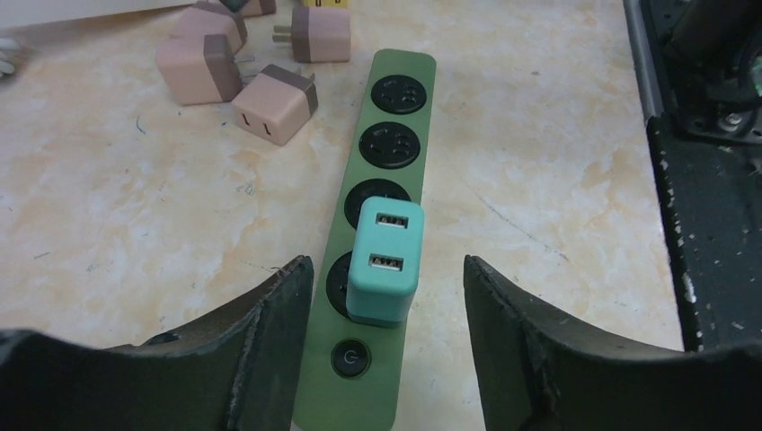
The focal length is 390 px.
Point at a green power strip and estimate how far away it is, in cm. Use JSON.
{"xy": [348, 392], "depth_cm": 16.3}
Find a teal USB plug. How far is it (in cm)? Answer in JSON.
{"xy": [385, 267], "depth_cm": 14.2}
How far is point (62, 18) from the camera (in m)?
0.292
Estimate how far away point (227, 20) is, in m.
0.299
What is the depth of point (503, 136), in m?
0.283
